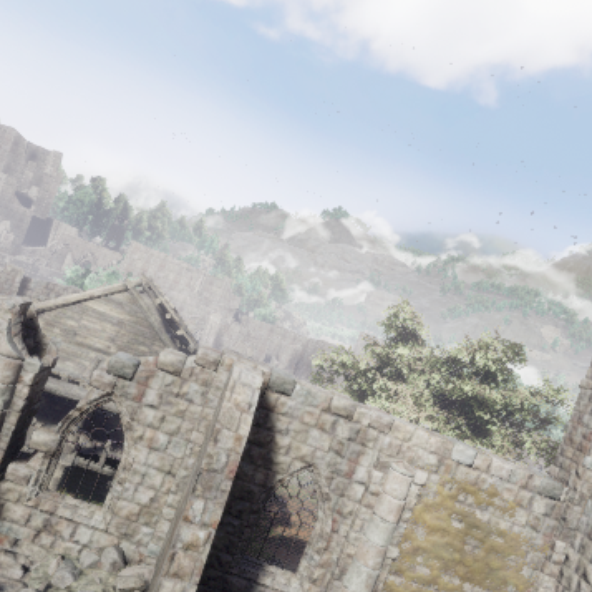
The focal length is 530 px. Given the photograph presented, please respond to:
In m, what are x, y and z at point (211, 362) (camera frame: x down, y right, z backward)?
(1.69, -2.16, -13.08)

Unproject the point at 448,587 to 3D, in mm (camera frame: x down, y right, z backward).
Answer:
(7703, 3933, -14192)

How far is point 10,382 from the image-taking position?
12.0m

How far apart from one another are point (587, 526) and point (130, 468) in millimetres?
11765

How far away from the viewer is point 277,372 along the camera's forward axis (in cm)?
1353

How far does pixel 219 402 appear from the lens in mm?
12324

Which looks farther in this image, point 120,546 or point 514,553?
point 514,553

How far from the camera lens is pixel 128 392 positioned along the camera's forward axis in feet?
42.1

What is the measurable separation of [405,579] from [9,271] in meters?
32.3

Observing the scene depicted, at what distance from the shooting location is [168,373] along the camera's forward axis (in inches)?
510

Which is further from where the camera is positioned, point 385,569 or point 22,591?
point 385,569

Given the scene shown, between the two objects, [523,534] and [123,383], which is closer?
[123,383]

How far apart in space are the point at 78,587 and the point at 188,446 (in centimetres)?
376

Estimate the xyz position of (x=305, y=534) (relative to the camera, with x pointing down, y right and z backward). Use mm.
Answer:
(11294, 353, -24933)

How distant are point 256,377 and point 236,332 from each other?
6213cm

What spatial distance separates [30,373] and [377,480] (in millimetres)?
8928

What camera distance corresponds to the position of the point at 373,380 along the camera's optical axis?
2359 centimetres

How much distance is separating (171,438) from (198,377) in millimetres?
1675

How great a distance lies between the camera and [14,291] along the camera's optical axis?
116ft

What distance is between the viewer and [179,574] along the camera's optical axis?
32.4ft

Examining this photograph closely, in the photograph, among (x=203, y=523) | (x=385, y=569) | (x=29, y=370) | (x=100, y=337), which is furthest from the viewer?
(x=100, y=337)

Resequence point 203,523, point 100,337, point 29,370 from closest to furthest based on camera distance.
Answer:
1. point 203,523
2. point 29,370
3. point 100,337

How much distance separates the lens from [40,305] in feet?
66.3
